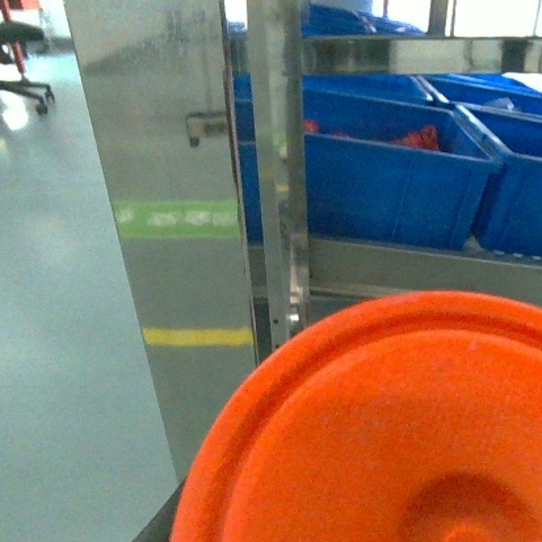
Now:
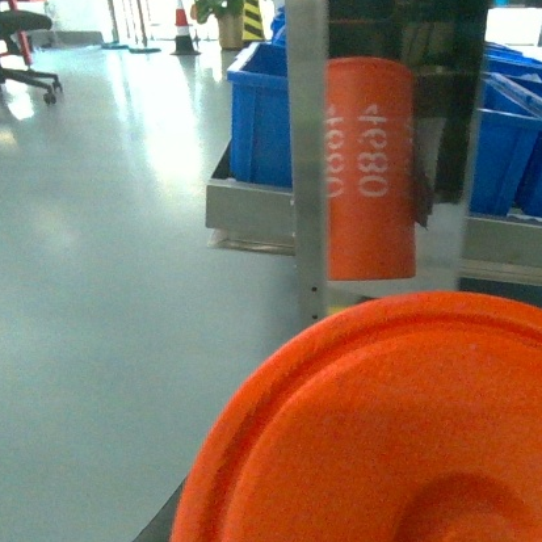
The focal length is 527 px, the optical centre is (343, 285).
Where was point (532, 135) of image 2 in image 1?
[482, 177]
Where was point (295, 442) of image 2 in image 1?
moved
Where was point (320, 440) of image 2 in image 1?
moved
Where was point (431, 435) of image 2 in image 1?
moved
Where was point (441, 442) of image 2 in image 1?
moved
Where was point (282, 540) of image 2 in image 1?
moved
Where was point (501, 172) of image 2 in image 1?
[457, 209]
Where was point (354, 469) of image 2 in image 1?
moved
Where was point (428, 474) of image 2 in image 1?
moved
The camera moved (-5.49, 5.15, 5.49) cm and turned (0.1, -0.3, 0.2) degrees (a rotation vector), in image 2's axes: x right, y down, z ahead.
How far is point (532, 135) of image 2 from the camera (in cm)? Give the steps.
In image 1: (482, 177)
Lens distortion: small
Corrected for the turn = (482, 177) rotated by (-0.1, 0.3, -0.2) degrees = (485, 177)
Parallax in x = 485 − 532 = -47 px
Pixels from centre = 485 − 343 = 142 px
Depth = (focal length × move right − pixels from centre × move ahead) ÷ parallax = (527 × (-5.49) − 142 × 5.49) ÷ (-47) = (-2893.23 − 779.58) ÷ (-47) = -3672.81 ÷ (-47) = 78.1 cm
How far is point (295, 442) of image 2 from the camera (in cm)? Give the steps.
In image 1: it moved, so can't triangulate
Depth by eye ≈ 7.9 cm
